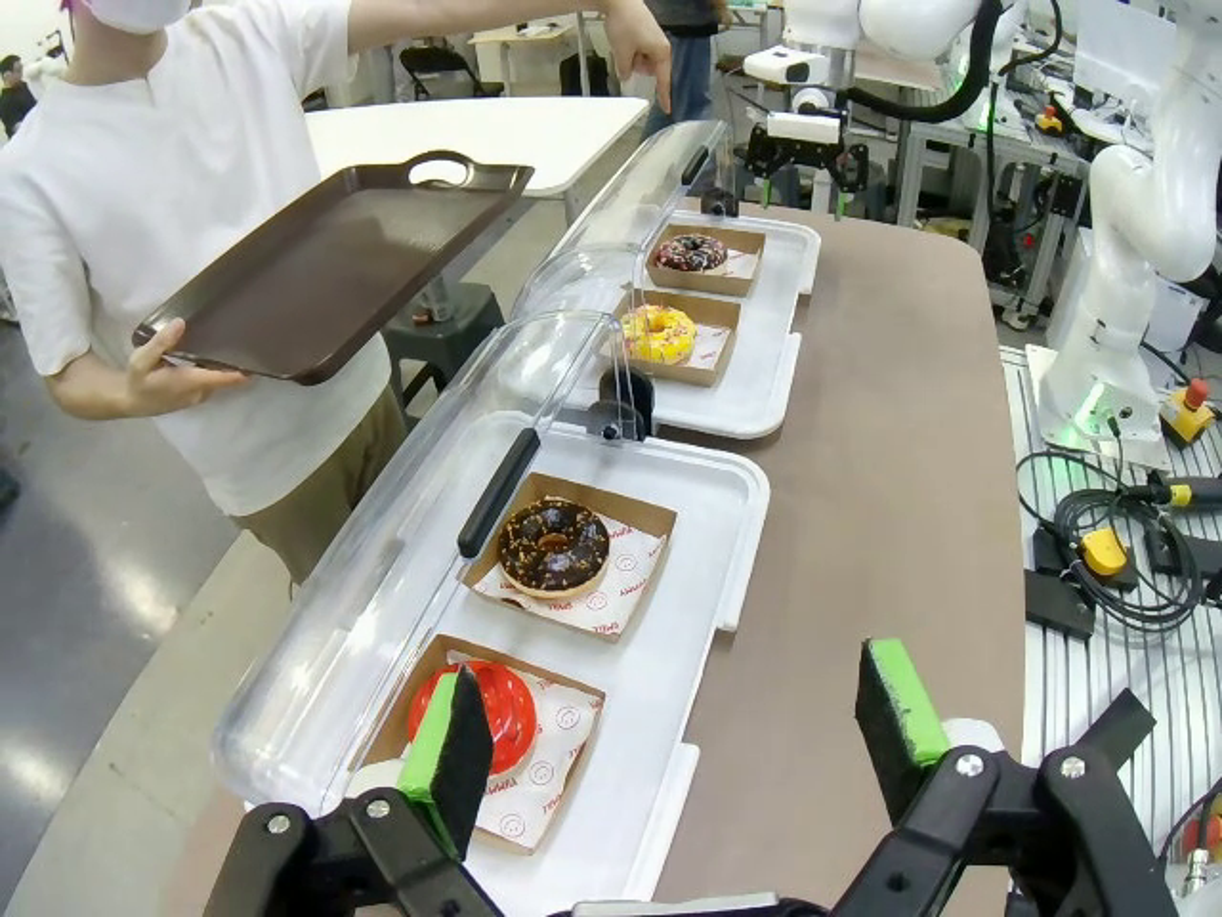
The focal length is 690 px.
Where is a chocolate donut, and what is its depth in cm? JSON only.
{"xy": [554, 545], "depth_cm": 56.2}
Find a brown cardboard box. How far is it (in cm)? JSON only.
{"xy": [638, 514], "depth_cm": 59.4}
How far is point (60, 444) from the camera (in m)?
2.16
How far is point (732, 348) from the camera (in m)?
0.77
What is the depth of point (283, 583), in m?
1.67
